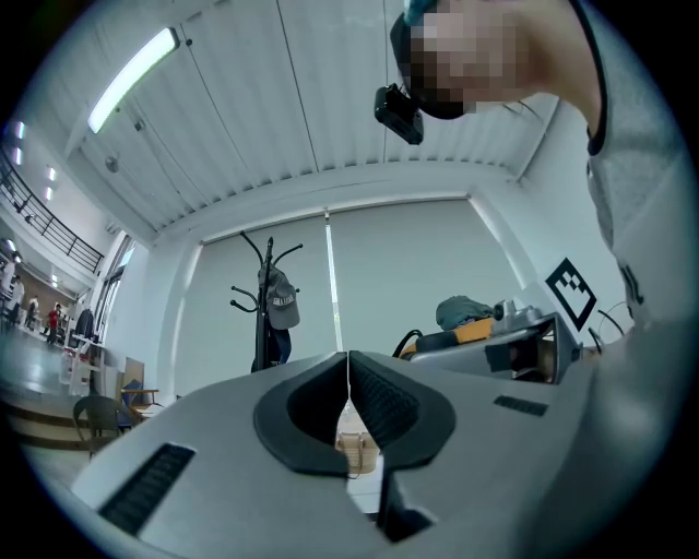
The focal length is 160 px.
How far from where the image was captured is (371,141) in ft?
4.486

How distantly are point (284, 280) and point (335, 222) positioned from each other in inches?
45.85

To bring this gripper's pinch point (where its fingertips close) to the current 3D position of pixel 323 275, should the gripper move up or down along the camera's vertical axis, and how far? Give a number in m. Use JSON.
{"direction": "up", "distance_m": 0.068}

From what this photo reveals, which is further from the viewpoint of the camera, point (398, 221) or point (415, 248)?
point (398, 221)

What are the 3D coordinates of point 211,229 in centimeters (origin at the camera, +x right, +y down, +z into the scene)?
(-171.8, -59.7, 167.4)

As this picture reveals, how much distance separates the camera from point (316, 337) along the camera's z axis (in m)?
1.162

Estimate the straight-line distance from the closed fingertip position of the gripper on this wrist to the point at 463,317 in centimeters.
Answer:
60.8

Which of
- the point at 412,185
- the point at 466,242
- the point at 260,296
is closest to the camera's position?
the point at 260,296

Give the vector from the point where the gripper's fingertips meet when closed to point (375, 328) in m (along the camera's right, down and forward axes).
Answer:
(0.184, 0.315, 1.048)

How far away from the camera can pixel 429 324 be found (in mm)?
1125

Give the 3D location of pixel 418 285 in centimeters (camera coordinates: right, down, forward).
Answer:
(56.5, 6.5, 126.8)

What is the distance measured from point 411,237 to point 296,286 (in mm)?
1133

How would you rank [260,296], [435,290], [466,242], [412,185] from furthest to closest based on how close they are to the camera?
1. [412,185]
2. [466,242]
3. [435,290]
4. [260,296]

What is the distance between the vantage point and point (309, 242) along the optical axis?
1557 millimetres

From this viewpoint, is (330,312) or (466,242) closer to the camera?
(330,312)

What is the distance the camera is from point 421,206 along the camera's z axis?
64.06 inches

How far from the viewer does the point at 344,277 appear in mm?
1359

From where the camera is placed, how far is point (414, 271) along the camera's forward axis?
132.7cm

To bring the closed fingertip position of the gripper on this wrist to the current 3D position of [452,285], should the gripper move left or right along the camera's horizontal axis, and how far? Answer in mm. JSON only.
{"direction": "right", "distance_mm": 858}

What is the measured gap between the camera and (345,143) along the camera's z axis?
1.370 meters

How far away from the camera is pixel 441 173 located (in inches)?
58.26

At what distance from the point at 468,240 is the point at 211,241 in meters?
2.979

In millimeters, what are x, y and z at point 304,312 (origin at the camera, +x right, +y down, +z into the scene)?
(-350, 279, 1257)

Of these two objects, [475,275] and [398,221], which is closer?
[475,275]

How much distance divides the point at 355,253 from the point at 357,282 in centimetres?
27.7

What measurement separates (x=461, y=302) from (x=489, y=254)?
1243 millimetres

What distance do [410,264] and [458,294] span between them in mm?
471
